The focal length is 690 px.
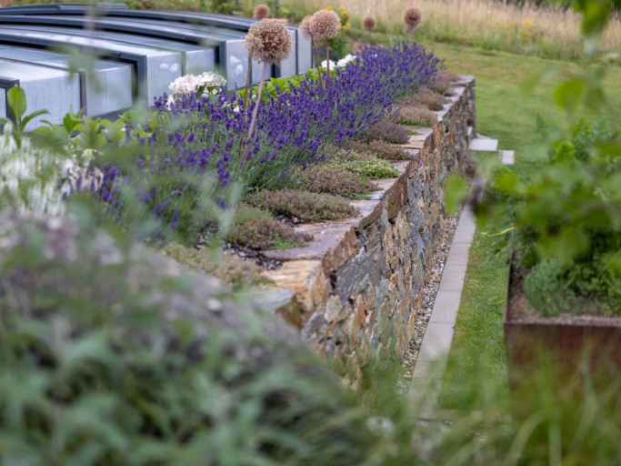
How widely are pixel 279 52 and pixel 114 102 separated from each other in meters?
1.63

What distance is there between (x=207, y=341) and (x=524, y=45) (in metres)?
17.8

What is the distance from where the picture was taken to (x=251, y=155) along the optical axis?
354 cm

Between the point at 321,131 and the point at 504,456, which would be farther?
the point at 321,131

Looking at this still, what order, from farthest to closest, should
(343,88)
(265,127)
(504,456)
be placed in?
(343,88), (265,127), (504,456)

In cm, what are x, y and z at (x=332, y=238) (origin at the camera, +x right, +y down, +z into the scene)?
(10, 2, 305)

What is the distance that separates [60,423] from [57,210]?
49.7 inches

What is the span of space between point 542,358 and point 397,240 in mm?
2608

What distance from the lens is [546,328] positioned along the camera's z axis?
2.03 m

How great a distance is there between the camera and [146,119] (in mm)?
3710

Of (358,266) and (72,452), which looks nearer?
(72,452)

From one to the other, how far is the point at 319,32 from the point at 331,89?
946 millimetres

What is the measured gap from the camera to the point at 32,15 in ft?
25.8

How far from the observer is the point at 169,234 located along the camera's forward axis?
242 cm

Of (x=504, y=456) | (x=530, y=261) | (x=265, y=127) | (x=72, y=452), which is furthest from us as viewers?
(x=265, y=127)

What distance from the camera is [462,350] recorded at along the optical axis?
3804mm

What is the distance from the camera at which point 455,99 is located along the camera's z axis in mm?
8274

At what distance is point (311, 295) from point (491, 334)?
2.30 meters

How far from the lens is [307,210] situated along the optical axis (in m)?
3.42

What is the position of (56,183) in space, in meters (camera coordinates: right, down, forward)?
(-0.88, -0.17, 2.38)

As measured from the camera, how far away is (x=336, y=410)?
150 centimetres

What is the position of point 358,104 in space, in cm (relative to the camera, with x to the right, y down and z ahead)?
(36, -96, 520)

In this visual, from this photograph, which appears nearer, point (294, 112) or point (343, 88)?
point (294, 112)
